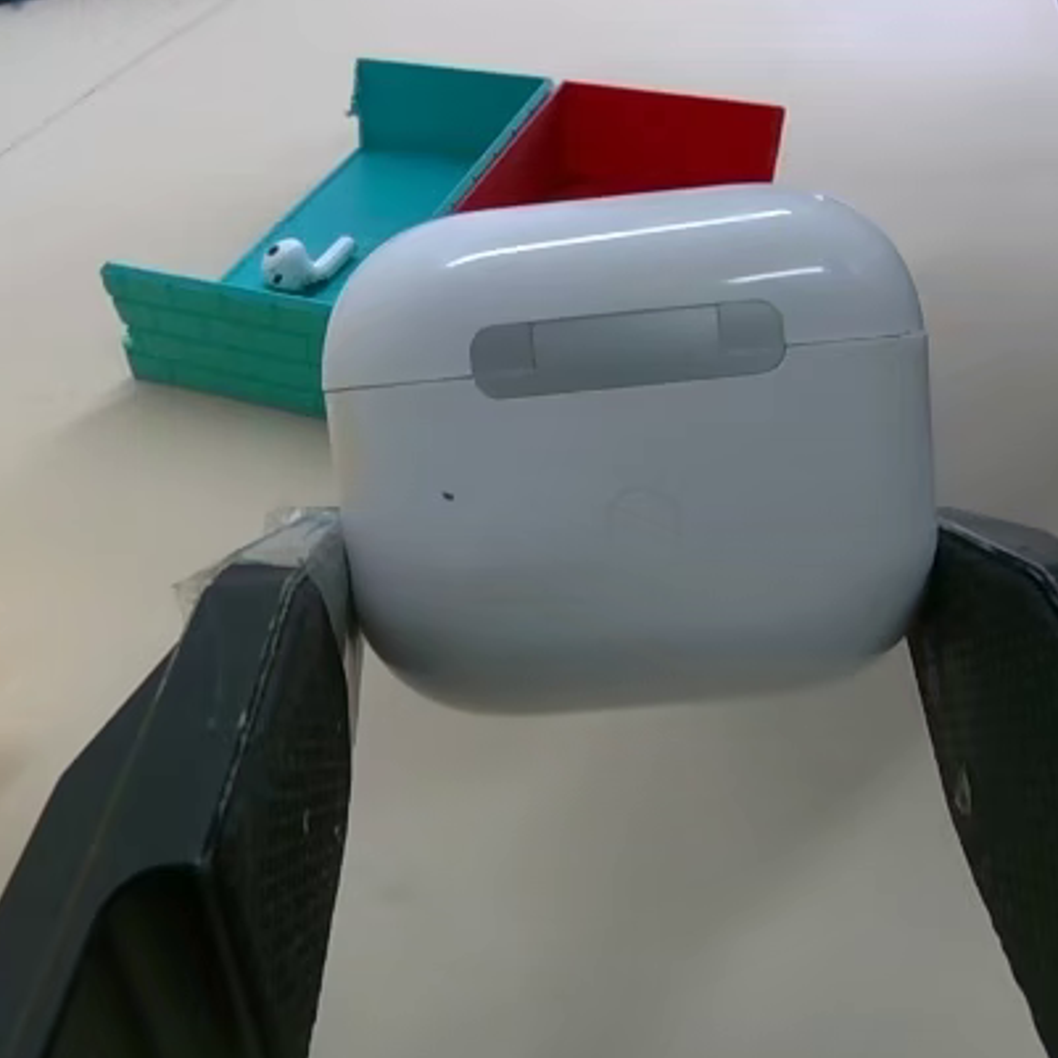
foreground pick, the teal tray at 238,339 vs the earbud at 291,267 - the teal tray
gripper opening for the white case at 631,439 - 5.1 centimetres
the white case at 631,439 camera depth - 8.6 centimetres
